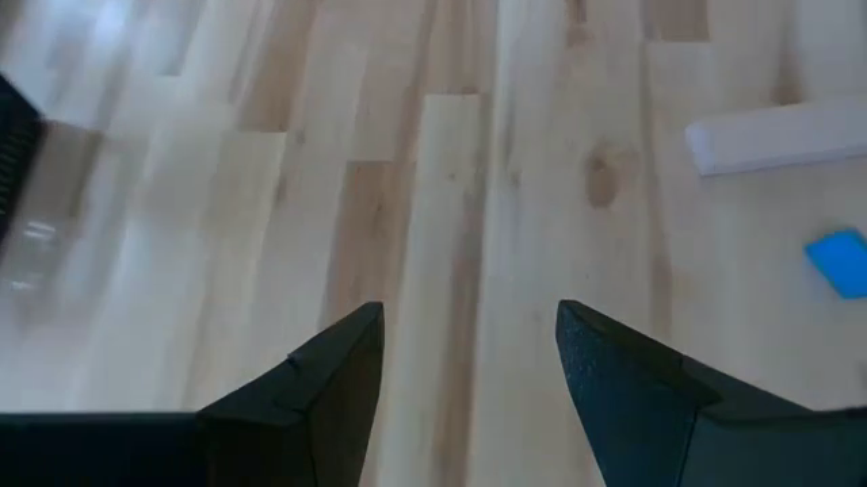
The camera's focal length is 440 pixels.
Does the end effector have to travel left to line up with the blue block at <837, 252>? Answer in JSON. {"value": false}
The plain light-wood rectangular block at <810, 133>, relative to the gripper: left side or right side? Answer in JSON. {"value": "right"}
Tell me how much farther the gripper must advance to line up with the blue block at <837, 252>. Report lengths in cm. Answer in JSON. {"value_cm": 10.5}
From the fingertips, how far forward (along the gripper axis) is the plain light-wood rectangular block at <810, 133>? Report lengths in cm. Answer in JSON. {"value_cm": 14.9}
